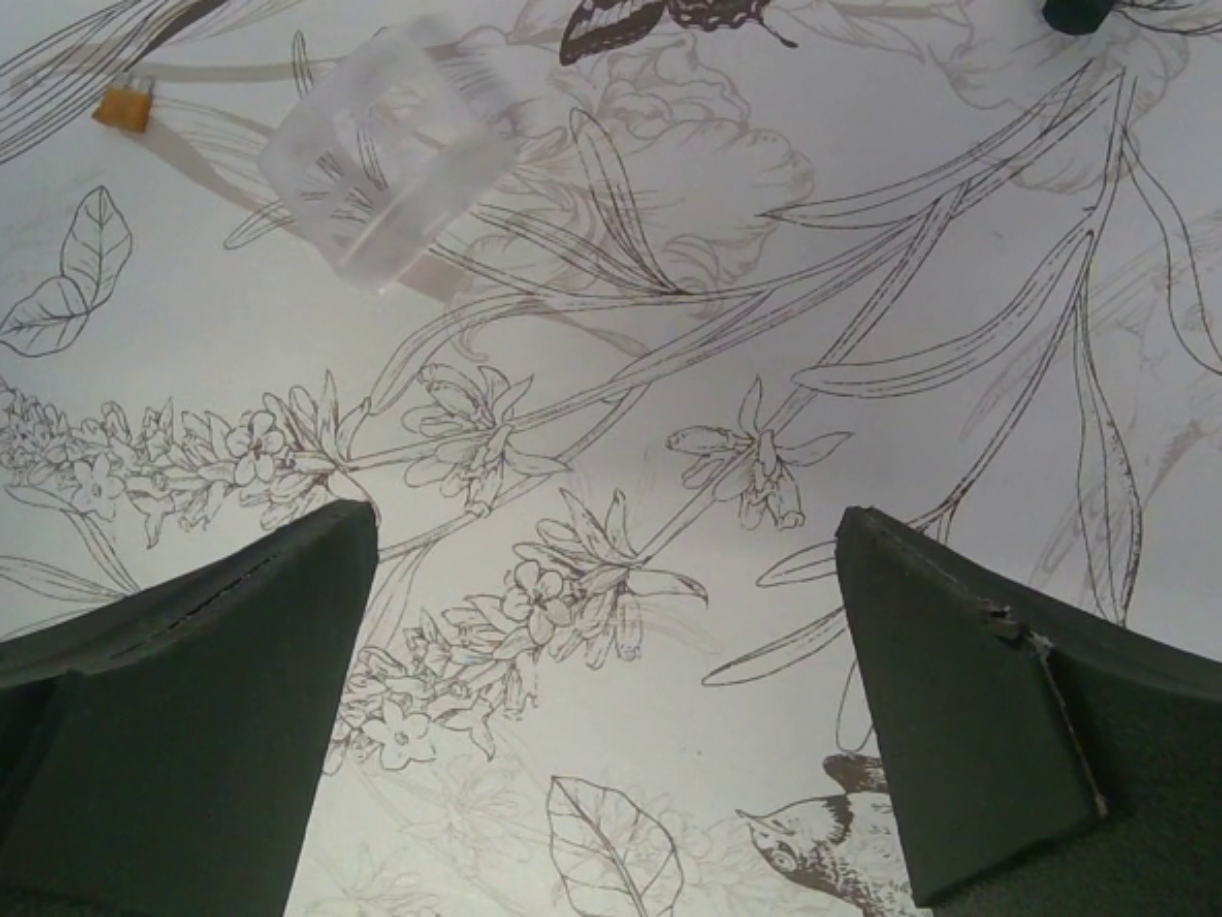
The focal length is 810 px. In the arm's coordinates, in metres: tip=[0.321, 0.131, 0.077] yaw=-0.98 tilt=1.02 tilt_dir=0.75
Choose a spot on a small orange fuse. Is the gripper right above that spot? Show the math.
Small orange fuse: pixel (122, 106)
Where the gripper would land: (661, 525)
Offset right in the image ≈ -0.181 m
Offset up in the image ≈ 0.139 m
Image right, in the arm's axes = (cos(yaw), sin(yaw)) = (cos(-0.98), sin(-0.98)) = (0.557, -0.830)
Image up, in the arm's axes = (-sin(yaw), cos(yaw)) = (0.830, 0.557)
Move = offset right * image right + offset up * image up = -0.181 * (0.557, -0.830) + 0.139 * (0.830, 0.557) = (0.015, 0.228) m
New position = tip + move = (0.321, 0.131) + (0.015, 0.228) = (0.336, 0.359) m
Distance to move = sqrt(0.015^2 + 0.228^2) = 0.228 m
Lined up (within 0.02 m)? 0.228 >= 0.02, so no
